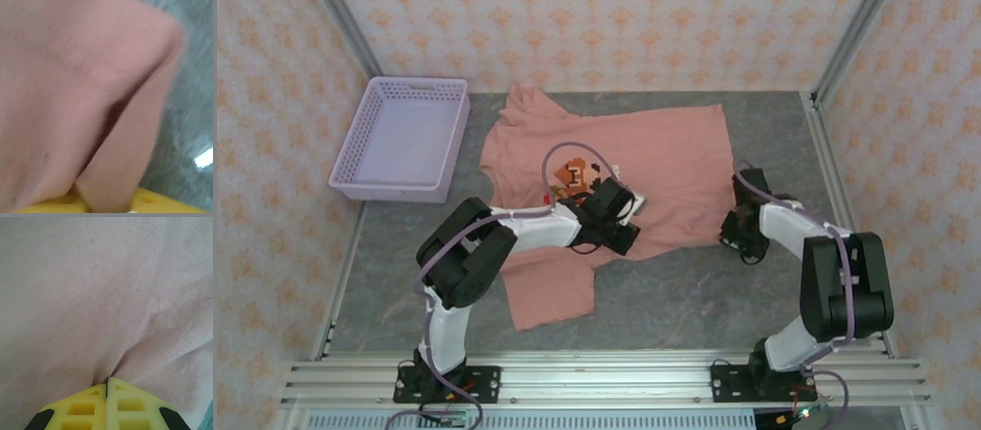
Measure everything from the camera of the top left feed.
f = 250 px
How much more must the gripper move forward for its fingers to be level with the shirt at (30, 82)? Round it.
1 centimeter.
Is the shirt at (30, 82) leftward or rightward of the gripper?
Left.
